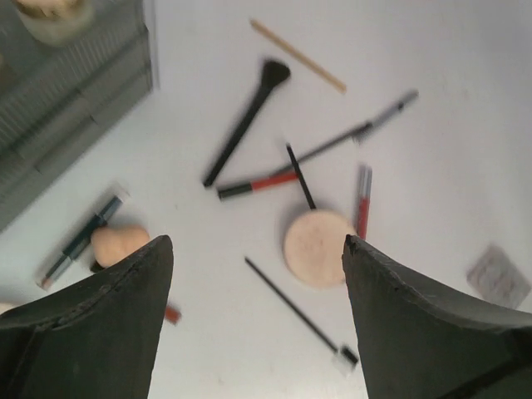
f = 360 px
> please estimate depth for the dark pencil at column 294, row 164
42.4 cm
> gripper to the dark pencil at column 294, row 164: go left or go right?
right
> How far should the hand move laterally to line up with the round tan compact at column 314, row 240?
6.3 cm right
